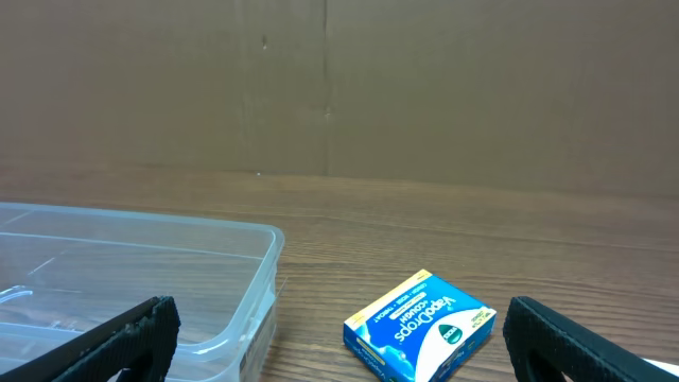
Q: What up/down adjustment of the end effector, in its own frame, centers it on the blue box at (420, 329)?
A: Go 0.151 m down.
Q: Checking: how far is the container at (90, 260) from my camera right now?
A: Estimated at 0.344 m.
Q: Distance the end effector must still advance to come level with the blue box?
A: 0.138 m in the pointing direction.
Q: Side of the container with respect to the end effector: left or right?
A: Hmm, left.
